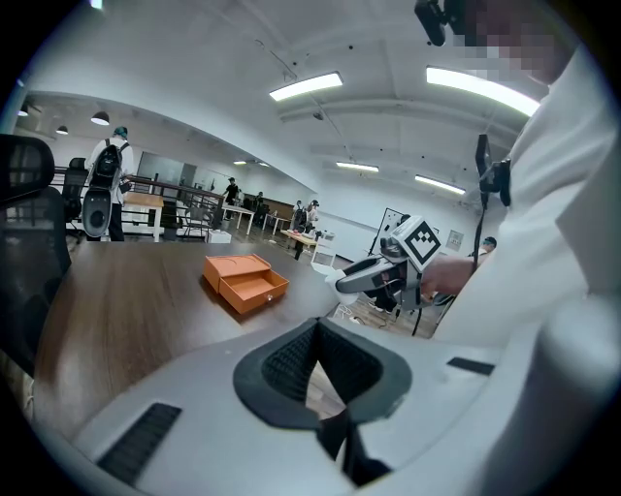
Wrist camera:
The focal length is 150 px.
Operator: Straight-line distance, the spot at 239,267 to the spot at 419,144? Answer in cm. Just the number.
Robot: 412
Operator: Guess how far the spot at 189,177 is from the lens. Answer in cm. Just the number.
Robot: 419
Operator: Which of the spot at 315,130 and the spot at 355,179 is the camera farther from?
Robot: spot at 355,179
Operator: the depth at the spot at 419,144? Answer in cm. Just the number.
Robot: 247
Operator: I'd like the distance from the camera to the spot at 386,187. Answer in cm. Just the number.
Robot: 449
